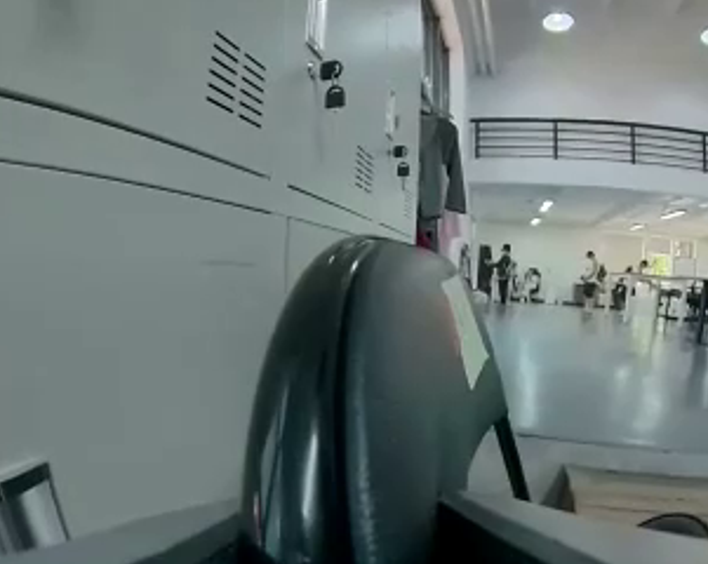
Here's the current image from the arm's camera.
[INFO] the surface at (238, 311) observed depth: 27.9 cm
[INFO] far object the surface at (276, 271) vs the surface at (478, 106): the surface at (478, 106)
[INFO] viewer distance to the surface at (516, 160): 641.4 cm
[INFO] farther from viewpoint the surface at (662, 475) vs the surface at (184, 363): the surface at (662, 475)
